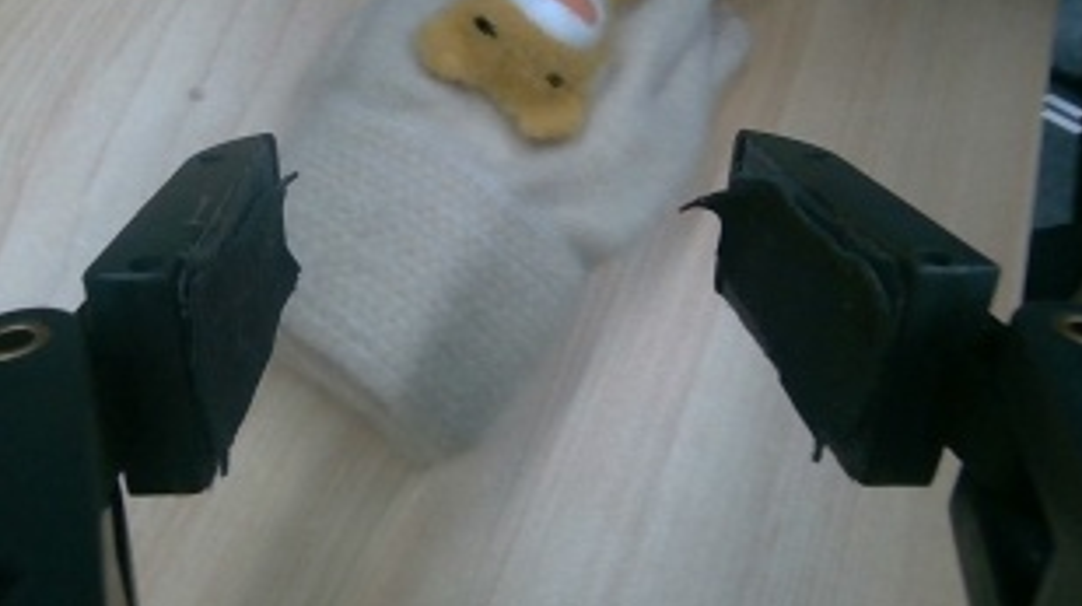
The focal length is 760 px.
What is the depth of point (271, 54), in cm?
21.3
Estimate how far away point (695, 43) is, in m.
0.204
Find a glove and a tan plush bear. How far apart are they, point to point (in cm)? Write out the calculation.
Glove: at (456, 218), depth ≈ 15.6 cm
Tan plush bear: at (512, 40), depth ≈ 16.1 cm
Difference across the image ≈ 4.0 cm
Depth difference = 16.1 - 15.6 = 0.5 cm
Straight-line distance = √(difference across the image² + depth difference²) = √(4.0² + 0.5²) = 4.0 cm
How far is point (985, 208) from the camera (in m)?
0.230
